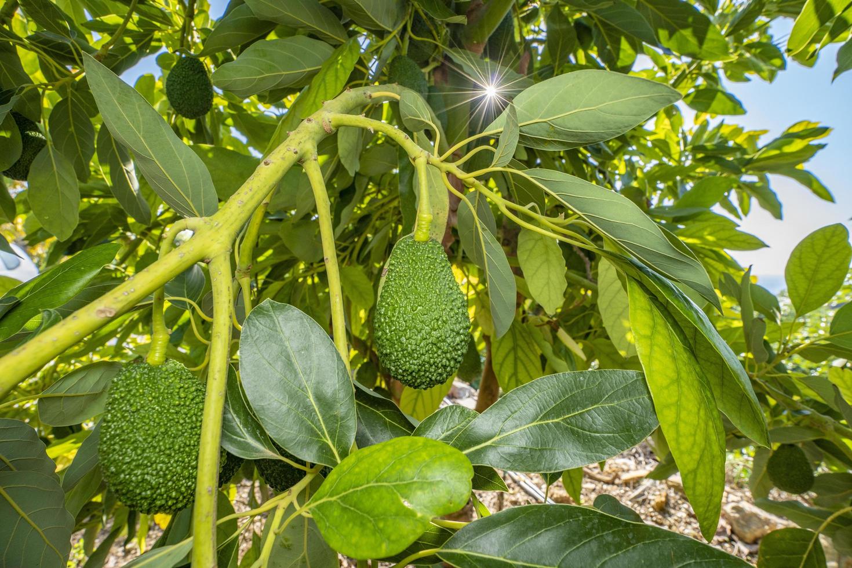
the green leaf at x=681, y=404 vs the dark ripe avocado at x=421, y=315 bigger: The green leaf.
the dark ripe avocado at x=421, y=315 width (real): 6.7 centimeters.
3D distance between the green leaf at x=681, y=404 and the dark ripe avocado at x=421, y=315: 17.4 centimeters.
